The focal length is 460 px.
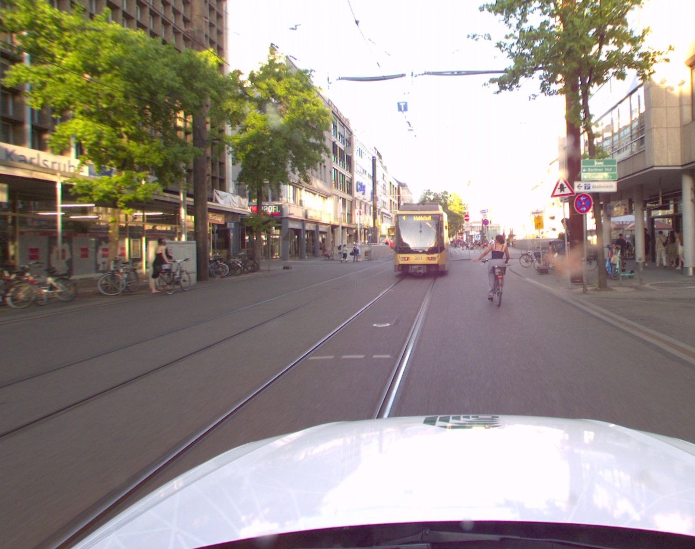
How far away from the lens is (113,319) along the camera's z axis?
11269mm

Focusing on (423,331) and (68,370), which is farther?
(423,331)

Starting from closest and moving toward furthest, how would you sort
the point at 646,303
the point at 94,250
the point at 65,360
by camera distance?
1. the point at 65,360
2. the point at 646,303
3. the point at 94,250

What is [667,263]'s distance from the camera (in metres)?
21.6

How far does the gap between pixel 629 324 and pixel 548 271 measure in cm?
1345

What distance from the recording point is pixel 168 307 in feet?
43.0

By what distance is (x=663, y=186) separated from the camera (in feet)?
61.8

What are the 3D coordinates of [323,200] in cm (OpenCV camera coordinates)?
(-225, -886, 5708)

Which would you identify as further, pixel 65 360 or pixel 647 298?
pixel 647 298

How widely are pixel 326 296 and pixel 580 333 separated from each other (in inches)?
337

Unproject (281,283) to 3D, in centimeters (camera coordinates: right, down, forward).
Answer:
(-235, 29, 1960)

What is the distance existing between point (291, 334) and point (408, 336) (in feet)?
6.86

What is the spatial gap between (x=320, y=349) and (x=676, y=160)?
564 inches

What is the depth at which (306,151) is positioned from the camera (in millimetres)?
24577

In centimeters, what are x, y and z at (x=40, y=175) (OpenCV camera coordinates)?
(-853, -294, 1571)

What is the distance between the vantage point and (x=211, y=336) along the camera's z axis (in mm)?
9036

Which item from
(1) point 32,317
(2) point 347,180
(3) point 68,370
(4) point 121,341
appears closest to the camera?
(3) point 68,370

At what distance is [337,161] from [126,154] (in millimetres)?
48367

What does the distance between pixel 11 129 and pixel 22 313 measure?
37.7 feet

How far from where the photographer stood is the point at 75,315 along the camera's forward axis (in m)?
12.1

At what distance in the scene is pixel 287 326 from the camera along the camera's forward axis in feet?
30.7

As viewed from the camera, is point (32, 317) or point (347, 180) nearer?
point (32, 317)

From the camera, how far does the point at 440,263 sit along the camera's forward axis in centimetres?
1959
